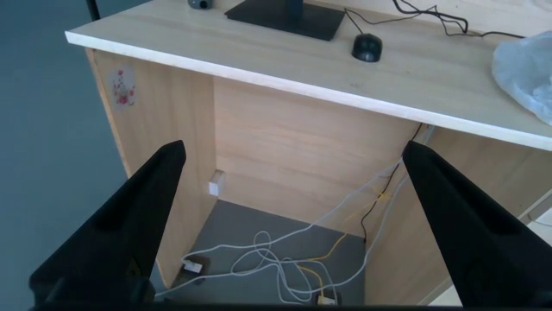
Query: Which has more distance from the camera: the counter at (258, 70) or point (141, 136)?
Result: point (141, 136)
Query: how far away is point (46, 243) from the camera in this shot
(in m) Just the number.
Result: 1.178
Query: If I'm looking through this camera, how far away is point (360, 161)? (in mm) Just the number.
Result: 1059
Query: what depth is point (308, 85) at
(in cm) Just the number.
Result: 38.4
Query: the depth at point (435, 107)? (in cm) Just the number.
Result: 38.1
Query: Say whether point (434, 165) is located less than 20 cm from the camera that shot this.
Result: Yes.
